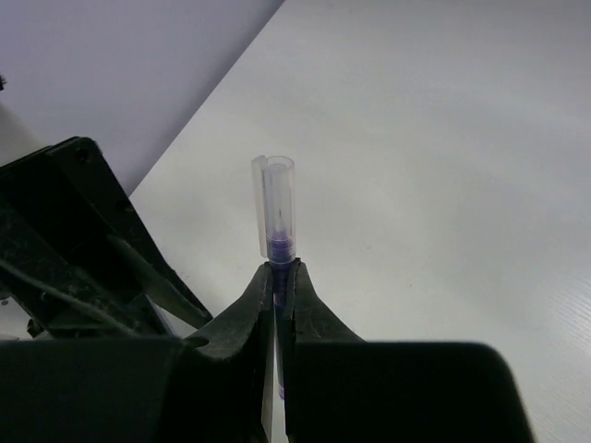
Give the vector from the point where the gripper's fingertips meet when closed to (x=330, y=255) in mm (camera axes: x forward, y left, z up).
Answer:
(291, -45, -18)

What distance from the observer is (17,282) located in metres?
0.178

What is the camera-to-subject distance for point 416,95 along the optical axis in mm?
470

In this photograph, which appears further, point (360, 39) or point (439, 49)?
point (360, 39)

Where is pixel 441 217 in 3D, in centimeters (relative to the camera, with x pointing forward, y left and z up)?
(38.9, -15.5, 0.7)

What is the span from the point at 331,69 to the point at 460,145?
0.844 feet

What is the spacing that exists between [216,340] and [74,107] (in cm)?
67.5

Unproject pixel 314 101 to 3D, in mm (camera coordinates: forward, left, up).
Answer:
(561, -26, 188)

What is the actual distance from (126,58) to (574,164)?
657 millimetres

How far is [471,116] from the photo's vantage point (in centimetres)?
41.9

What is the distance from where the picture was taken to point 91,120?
0.631 meters

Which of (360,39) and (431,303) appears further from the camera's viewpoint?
(360,39)

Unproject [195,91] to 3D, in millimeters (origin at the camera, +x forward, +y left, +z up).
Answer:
(716, 201, 261)

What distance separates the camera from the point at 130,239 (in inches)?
7.53

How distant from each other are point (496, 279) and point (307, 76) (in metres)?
0.422

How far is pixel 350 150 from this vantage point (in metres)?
0.487

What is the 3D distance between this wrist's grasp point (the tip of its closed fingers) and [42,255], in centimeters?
11.6

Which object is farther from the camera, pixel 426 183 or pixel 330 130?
pixel 330 130

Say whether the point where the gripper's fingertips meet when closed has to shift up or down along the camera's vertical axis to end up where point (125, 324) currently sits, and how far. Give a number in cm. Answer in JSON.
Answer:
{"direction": "down", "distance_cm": 2.8}

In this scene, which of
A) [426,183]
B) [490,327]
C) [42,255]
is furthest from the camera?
[426,183]

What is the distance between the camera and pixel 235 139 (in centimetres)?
62.0

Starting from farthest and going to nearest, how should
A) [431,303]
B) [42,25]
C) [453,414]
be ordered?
[42,25], [431,303], [453,414]

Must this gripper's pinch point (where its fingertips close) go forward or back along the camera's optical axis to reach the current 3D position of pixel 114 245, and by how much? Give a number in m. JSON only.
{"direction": "forward", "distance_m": 0.052}

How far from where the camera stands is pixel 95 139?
0.651 metres

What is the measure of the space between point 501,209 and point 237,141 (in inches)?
16.30

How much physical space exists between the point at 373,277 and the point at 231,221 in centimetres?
24.2

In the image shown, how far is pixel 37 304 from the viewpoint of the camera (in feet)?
0.607
